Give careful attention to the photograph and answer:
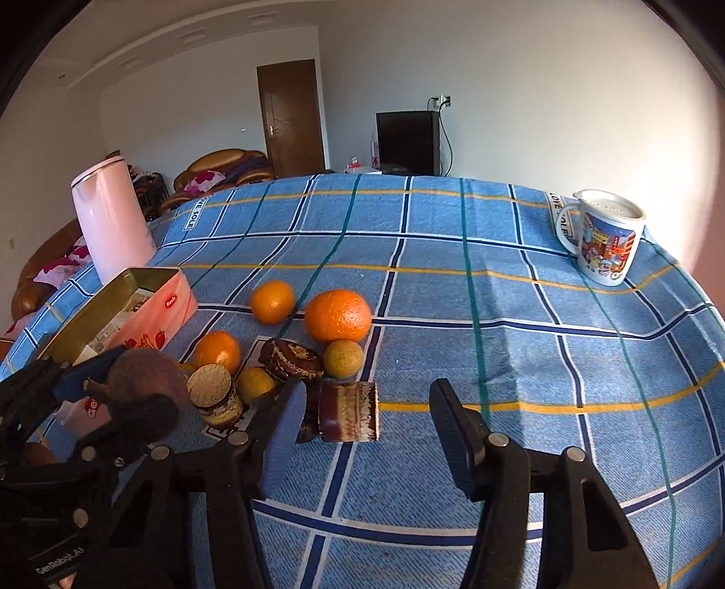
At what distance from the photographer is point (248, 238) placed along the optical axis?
376mm

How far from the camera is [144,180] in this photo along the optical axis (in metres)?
2.565

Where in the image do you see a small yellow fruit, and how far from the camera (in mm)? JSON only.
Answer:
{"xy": [255, 384], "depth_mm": 155}

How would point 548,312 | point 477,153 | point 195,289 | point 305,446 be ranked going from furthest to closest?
point 477,153 → point 195,289 → point 548,312 → point 305,446

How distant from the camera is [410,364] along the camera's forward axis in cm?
18.7

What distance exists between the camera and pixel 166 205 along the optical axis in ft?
8.461

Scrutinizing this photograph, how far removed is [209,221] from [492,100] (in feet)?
4.524

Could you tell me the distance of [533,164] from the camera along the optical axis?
95.3cm

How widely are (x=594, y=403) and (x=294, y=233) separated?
38.6 centimetres

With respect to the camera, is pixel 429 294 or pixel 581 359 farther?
pixel 429 294

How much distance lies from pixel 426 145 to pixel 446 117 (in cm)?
25.7

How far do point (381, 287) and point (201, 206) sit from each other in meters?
0.410

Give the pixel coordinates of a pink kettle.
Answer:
[113,222]

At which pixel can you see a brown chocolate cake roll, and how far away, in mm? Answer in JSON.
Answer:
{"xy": [349, 410], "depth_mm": 131}

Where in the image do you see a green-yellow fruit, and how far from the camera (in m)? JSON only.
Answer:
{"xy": [342, 359], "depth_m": 0.174}

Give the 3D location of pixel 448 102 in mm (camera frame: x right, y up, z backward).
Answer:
(486, 1235, -1245)

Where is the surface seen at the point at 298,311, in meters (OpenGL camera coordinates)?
(-0.060, 0.000, -0.242)

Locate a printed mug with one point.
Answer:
(605, 238)

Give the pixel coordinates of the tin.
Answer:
[135, 308]

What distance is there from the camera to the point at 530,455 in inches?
2.60

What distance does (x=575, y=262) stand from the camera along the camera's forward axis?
29.0cm

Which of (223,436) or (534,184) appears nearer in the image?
(223,436)

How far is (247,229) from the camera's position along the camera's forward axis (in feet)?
1.275
